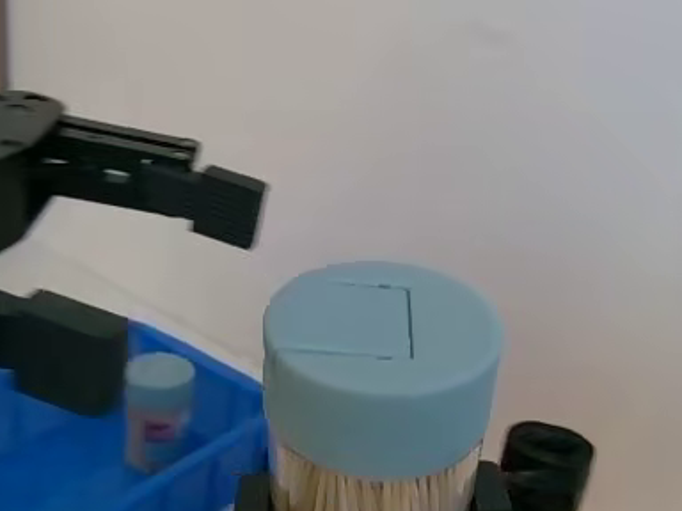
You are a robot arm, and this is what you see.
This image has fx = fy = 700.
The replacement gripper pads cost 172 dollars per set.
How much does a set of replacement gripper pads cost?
172 dollars

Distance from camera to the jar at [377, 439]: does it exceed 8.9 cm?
Yes

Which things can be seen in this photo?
Toothpick containers, blue bin, black gripper parts, black cylinder

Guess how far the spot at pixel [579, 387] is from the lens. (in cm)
Approximately 49.9 cm.

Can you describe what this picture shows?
A container with a light blue lid stands in the foreground, with black robot gripper parts and a blue bin to the left against a pale wall.

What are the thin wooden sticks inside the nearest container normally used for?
Cleaning between teeth or picking up small food

